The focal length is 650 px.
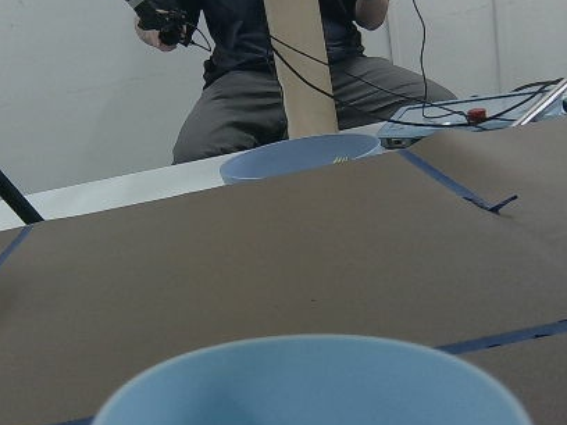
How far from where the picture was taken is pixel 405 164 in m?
0.634

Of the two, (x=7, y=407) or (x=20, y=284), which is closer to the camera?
(x=7, y=407)

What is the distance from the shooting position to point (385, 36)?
8.258ft

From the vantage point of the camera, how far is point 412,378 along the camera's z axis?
0.510ft

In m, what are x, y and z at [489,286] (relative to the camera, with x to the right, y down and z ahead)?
(0.114, 0.041, 0.362)

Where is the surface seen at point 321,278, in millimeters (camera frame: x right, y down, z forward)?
(24, 42, 415)

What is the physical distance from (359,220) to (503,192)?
114mm

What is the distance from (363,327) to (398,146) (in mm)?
816

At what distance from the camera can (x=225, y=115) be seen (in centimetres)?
146.0

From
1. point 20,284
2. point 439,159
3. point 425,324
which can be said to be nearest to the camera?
point 425,324

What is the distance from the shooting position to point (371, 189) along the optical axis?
22.67 inches

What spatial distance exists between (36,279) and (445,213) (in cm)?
32.3

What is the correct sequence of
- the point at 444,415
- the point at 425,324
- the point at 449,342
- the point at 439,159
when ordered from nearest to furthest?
the point at 444,415
the point at 449,342
the point at 425,324
the point at 439,159

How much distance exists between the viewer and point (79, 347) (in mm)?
379

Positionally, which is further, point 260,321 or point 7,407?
point 260,321

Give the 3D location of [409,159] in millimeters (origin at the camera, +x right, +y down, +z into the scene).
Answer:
(125, -53, 651)

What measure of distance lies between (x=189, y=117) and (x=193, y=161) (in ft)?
0.535

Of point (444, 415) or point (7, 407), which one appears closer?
point (444, 415)

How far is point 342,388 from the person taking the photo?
16.2cm

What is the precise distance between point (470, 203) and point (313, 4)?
82.9 centimetres

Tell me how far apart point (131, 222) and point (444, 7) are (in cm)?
220.5

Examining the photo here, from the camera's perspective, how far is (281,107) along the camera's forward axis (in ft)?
5.031

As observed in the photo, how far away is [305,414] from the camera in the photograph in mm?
162
